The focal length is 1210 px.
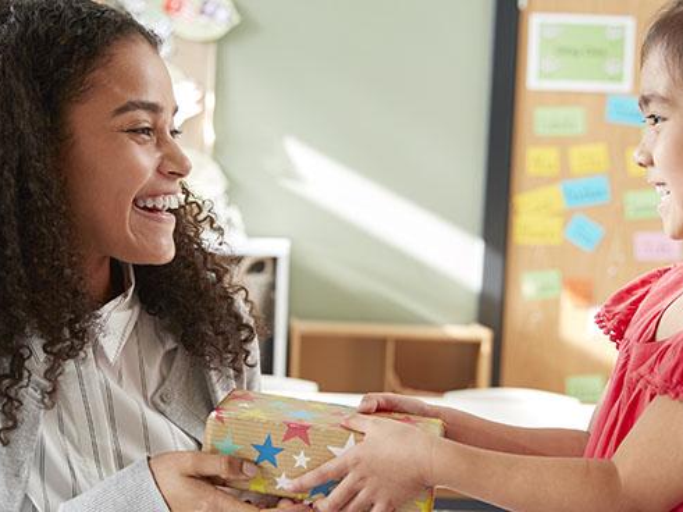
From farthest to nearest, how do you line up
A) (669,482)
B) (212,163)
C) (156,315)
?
(212,163) > (156,315) > (669,482)

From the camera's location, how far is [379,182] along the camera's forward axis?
3701mm

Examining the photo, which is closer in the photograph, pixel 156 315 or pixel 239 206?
pixel 156 315

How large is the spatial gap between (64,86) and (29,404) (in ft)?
1.05

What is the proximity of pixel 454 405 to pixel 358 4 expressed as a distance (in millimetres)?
1406

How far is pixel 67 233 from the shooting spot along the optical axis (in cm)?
125

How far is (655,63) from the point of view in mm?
1159

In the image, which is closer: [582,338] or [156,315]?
[156,315]

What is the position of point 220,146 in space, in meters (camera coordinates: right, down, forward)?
(-0.36, -0.33, 3.64)

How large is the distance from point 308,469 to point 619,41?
2813 mm

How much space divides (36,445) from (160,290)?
0.27m

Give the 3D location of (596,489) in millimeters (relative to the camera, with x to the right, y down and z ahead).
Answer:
(228, 209, 1077)

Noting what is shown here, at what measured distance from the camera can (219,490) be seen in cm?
109

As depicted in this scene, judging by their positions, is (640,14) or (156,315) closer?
(156,315)

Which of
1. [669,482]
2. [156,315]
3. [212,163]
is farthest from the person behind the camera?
[212,163]

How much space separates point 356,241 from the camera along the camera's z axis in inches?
147

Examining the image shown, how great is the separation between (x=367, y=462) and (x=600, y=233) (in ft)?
9.09

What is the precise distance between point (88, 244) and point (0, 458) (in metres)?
0.25

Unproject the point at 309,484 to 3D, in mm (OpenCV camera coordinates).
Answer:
(-28, 203, 1069)

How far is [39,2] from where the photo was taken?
1.26m

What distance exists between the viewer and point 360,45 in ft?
11.9

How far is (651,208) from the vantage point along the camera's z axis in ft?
12.1

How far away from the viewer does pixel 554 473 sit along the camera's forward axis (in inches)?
42.7
